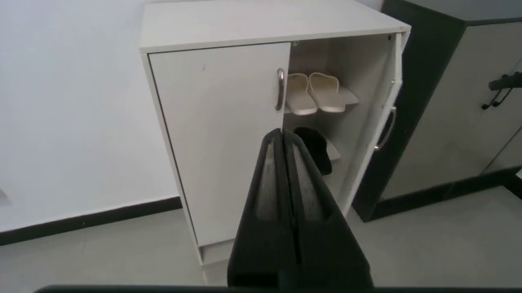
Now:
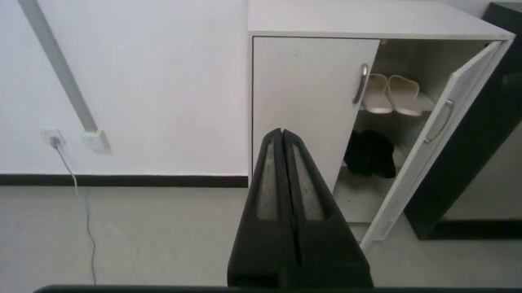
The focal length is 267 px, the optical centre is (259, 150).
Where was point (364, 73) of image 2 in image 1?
[281, 78]
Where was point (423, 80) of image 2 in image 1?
[341, 73]
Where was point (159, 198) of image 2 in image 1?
[87, 242]
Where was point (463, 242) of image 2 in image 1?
[400, 215]
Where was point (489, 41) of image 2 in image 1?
[392, 34]
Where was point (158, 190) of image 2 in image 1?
[84, 231]
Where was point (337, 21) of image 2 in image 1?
[243, 26]
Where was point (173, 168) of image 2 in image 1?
[97, 204]
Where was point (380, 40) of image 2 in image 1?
[291, 42]
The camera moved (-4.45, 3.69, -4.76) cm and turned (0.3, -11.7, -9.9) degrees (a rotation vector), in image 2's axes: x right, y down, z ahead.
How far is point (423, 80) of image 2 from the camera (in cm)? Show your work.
In image 1: (341, 73)
Lens distortion: small
With the camera's turn undone = (341, 73) rotated by (-0.3, 11.7, 9.9) degrees = (419, 89)
Shift in y = 89 − 80 = 9 px, too small to triangulate
Depth ≈ 70.6 cm
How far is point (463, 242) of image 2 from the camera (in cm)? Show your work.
In image 1: (400, 215)
Lens distortion: small
With the camera's turn undone = (400, 215) rotated by (-0.3, 11.7, 9.9) degrees = (463, 257)
Shift in y = 257 − 242 = 15 px
Pixels from centre = 257 − 150 = 107 px
Depth = (focal length × move down − pixels from centre × move ahead) ÷ shift = (267 × 3.69 − 107 × (-4.76)) ÷ 15 = (985.23 − (-509.32)) ÷ 15 = 1494.55 ÷ 15 = 99.6 cm
